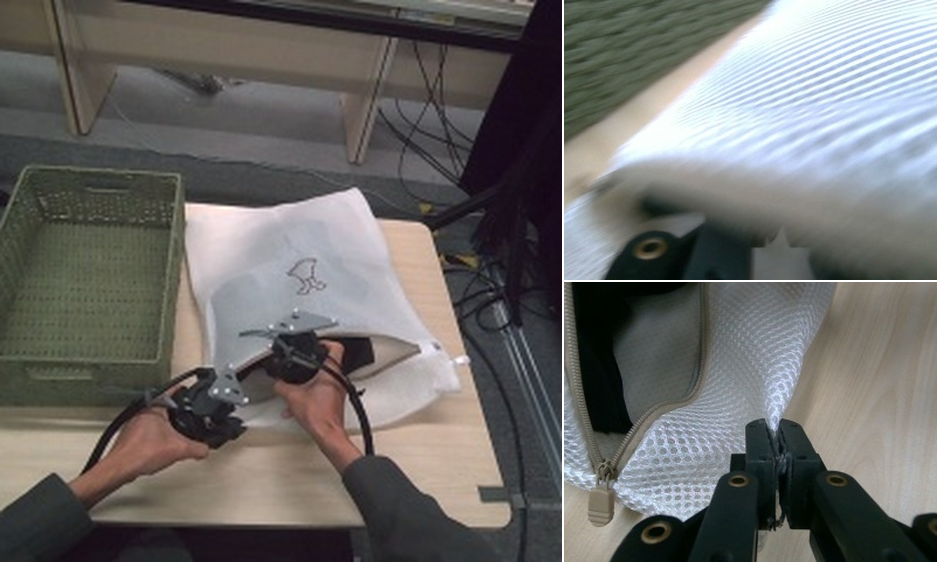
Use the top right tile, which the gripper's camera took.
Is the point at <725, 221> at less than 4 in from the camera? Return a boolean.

true

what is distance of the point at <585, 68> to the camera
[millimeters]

Depth: 171 mm.

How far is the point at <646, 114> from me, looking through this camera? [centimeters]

Roughly 17.8 cm.

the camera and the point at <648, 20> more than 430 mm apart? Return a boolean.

false

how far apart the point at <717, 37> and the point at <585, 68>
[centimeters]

It's about 11.3 cm.

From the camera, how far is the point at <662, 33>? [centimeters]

The depth is 19.9 cm.

